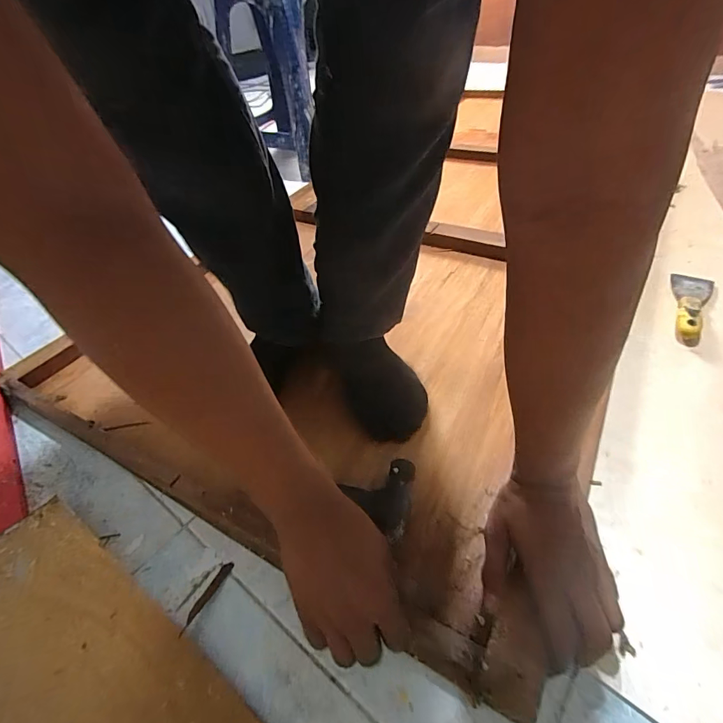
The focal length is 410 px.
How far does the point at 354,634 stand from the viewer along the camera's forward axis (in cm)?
31.9

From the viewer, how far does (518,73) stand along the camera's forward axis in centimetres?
20.9

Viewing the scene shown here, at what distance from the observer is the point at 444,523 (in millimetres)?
449

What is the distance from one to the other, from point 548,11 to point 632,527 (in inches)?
18.23

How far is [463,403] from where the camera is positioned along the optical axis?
0.564m

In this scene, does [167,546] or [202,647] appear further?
[167,546]

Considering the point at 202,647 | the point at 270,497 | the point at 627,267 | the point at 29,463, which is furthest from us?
the point at 29,463

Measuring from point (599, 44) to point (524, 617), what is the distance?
0.389 meters

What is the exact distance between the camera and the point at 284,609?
40.4cm

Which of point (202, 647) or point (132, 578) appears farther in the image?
point (132, 578)

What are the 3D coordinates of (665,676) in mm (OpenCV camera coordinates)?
(255, 264, 342)

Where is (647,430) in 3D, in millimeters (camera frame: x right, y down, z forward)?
(355, 85, 507)

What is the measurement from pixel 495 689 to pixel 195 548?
0.324 m

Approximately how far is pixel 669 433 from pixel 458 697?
390mm

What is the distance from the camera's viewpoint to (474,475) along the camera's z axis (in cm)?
48.7

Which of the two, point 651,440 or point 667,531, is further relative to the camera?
point 651,440

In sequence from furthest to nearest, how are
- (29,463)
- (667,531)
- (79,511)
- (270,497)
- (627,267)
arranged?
1. (29,463)
2. (79,511)
3. (667,531)
4. (270,497)
5. (627,267)

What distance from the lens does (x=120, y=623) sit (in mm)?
392

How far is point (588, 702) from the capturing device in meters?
0.337

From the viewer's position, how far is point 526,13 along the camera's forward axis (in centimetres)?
19.1

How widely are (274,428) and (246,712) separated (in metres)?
0.252

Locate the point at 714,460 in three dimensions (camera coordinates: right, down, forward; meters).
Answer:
(0.415, 0.116, 0.480)

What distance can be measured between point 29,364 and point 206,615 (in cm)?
50.3
